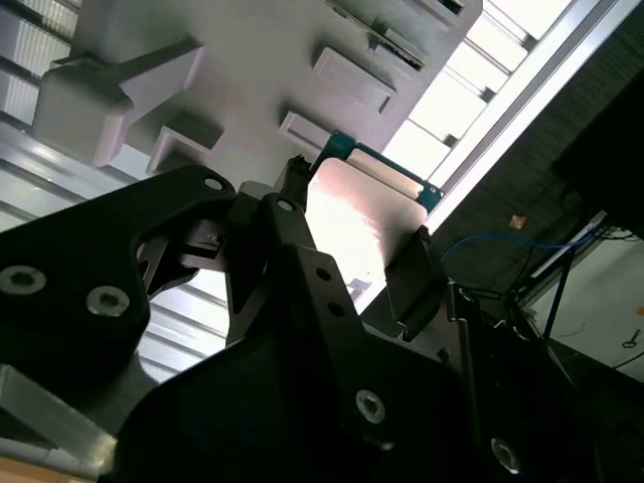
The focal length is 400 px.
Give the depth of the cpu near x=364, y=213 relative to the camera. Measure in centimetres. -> Its depth is about 14.5 centimetres.
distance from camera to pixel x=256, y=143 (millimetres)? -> Approximately 292 millimetres.
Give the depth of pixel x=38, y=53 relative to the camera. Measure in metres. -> 0.266 metres or so.
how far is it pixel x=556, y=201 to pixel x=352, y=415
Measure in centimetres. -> Estimated: 138.0 centimetres.
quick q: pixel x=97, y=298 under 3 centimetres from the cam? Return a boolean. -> False
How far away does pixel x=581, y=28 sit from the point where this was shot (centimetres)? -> Maybe 25.6 centimetres.
